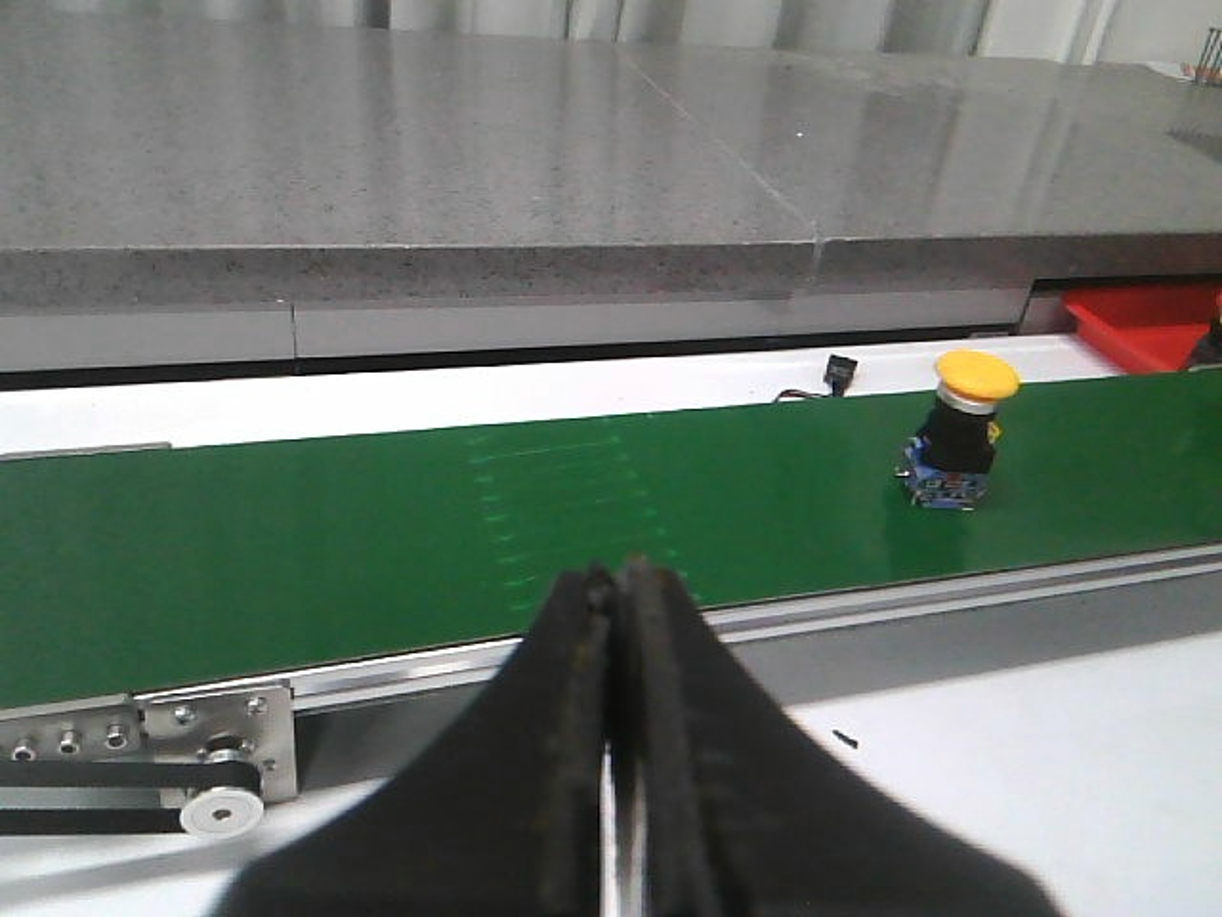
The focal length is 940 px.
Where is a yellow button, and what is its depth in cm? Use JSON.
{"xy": [978, 377], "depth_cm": 46.1}
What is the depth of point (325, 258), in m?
0.61
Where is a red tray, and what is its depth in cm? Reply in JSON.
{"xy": [1148, 329], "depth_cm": 81.5}
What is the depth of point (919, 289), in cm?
75.0
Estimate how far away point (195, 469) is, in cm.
44.4
